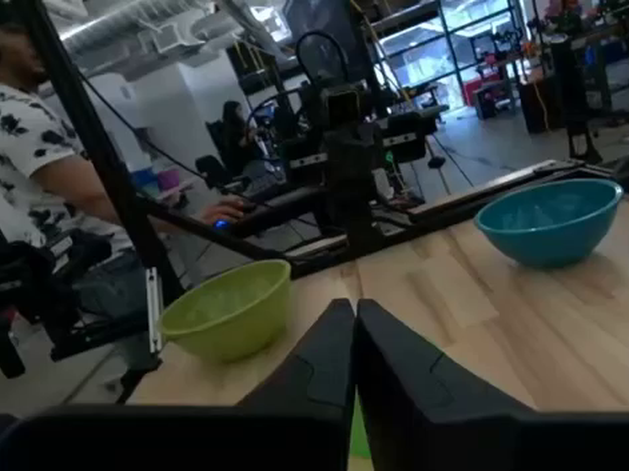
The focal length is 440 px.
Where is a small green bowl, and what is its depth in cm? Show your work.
Location: (222, 320)
Edge pixels: (177, 343), (291, 287)
Span in pixels = √((291 − 177)² + (343 − 287)²) = 127 px
Physical span ≈ 15.5 cm
Depth = focal length × physical span ÷ span in pixels = 440 × 15.5 ÷ 127 = 53.7 cm
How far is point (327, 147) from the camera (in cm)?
54.7
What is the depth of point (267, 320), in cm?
52.4
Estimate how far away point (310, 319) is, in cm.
58.6
